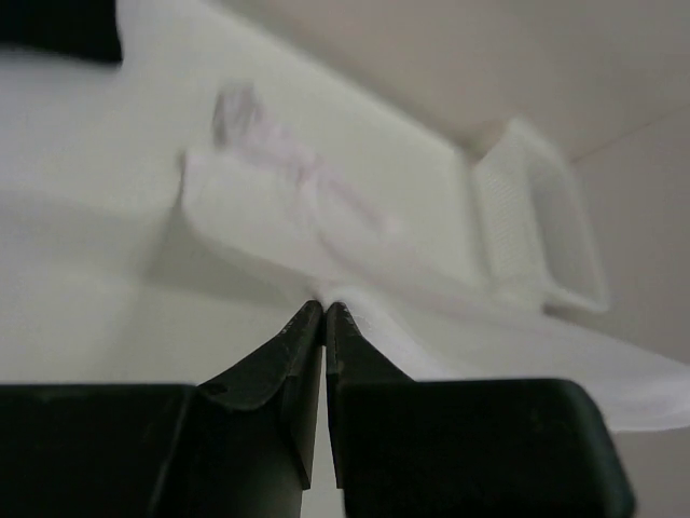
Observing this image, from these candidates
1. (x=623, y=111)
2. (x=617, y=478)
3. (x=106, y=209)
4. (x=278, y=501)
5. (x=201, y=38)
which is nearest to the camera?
(x=617, y=478)

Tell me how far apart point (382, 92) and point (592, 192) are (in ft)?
1.655

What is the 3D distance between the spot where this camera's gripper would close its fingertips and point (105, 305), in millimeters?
294

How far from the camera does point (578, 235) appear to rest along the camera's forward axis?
0.862 m

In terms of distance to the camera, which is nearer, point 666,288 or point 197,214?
point 197,214

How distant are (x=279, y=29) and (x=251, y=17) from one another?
0.043 metres

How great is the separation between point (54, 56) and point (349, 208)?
37.0 centimetres

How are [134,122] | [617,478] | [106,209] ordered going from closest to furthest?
1. [617,478]
2. [106,209]
3. [134,122]

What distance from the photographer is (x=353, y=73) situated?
0.697m

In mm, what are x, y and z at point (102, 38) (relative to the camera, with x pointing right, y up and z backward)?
(-236, 228, -418)

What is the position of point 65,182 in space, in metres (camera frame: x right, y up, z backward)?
(-0.248, 0.075, -0.380)

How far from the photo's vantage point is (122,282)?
38.1 cm

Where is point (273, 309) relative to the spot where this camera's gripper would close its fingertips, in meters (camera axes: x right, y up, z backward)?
(-0.066, -0.032, -0.319)

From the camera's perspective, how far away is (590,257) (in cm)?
83.5

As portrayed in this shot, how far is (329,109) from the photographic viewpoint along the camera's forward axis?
66.0 cm

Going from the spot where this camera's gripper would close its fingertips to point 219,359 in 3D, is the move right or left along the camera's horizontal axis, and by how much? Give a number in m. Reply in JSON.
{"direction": "left", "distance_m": 0.111}

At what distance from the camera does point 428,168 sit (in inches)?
30.86

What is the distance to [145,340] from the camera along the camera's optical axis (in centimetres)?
37.6

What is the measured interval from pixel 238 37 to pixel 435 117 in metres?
0.381

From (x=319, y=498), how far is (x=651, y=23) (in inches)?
30.73

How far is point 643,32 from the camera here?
62.3 cm

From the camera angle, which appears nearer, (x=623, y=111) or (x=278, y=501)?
(x=278, y=501)

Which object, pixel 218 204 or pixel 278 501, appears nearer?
pixel 278 501

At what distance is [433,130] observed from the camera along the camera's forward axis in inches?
32.16

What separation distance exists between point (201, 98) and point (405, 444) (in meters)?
0.552

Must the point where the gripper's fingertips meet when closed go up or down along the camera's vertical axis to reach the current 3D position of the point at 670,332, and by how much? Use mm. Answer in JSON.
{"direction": "down", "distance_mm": 101}

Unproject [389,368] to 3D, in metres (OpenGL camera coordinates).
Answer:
(0.011, -0.021, -0.087)
